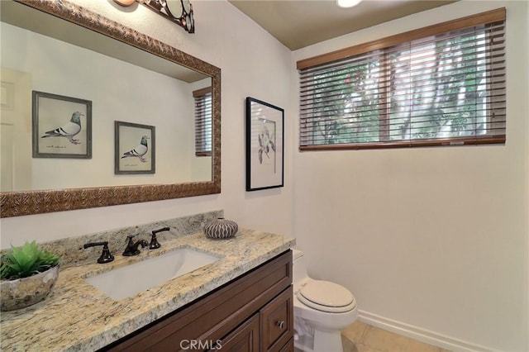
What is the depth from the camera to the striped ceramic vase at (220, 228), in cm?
133.1
